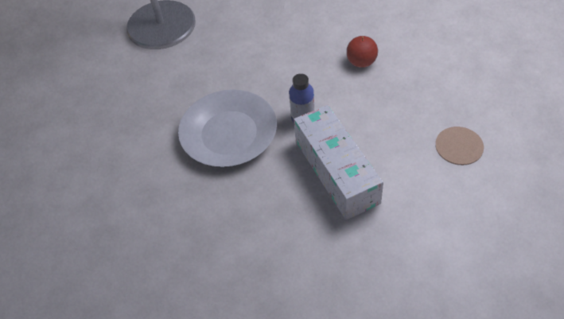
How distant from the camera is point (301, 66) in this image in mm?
1263

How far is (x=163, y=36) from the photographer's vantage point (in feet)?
4.357

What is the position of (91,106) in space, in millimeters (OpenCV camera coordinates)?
(-393, -108, 1238)

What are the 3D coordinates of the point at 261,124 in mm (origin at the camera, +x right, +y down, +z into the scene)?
(-40, -68, 1167)

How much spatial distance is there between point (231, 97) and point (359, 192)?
36.3 cm

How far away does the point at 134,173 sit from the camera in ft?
3.706

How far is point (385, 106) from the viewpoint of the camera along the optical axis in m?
1.181

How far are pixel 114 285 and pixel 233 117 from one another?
1.290 ft

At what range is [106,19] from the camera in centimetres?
139.8

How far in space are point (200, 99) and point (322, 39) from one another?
1.016 ft

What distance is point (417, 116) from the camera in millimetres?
1161

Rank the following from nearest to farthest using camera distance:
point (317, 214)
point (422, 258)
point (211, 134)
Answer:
point (422, 258) → point (317, 214) → point (211, 134)

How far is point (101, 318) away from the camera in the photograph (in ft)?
3.168

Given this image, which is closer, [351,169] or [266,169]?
[351,169]

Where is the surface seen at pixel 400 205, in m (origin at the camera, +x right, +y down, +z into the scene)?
(0.207, 0.081, 1.047)

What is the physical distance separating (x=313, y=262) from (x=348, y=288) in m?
0.074

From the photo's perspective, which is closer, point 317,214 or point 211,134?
point 317,214

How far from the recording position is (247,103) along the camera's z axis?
1.195 m

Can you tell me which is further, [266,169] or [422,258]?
[266,169]

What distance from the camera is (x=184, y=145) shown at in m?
1.134

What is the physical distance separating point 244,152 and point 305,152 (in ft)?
0.377

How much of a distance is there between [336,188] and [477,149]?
0.956 feet

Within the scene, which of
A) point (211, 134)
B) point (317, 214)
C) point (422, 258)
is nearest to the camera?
point (422, 258)
